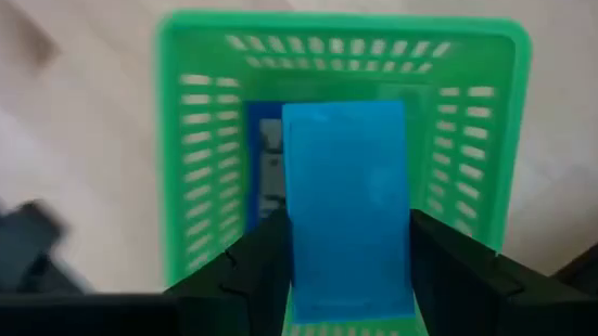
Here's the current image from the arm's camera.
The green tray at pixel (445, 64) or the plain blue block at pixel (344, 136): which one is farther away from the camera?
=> The green tray
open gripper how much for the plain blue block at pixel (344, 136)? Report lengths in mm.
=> 30 mm
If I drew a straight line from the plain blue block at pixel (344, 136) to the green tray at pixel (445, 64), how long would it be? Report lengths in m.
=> 0.063 m
